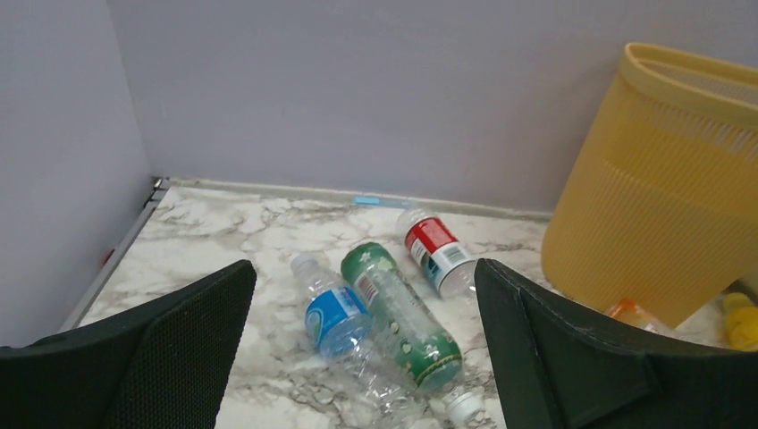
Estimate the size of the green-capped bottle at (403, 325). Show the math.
Physical span ≈ 17.7 cm
Opposite edges: (349, 253), (446, 382)
Apparent span = √((446 − 349)² + (382 − 253)²) = 161 px
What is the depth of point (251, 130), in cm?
59.5
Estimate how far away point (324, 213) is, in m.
0.607
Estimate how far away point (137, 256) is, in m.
0.478
